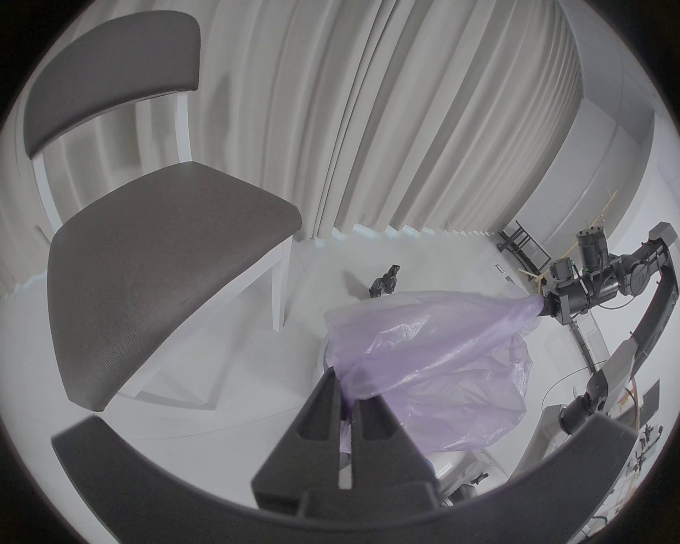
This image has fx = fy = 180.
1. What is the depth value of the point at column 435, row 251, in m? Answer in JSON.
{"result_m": 1.248}
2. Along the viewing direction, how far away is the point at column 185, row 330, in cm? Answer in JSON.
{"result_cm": 16.3}
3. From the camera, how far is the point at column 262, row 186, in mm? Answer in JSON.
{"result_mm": 699}
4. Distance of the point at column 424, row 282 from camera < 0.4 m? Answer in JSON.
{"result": false}
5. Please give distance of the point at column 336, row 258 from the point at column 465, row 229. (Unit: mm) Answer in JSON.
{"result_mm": 1612}
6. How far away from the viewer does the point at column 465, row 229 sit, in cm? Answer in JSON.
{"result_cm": 169.2}
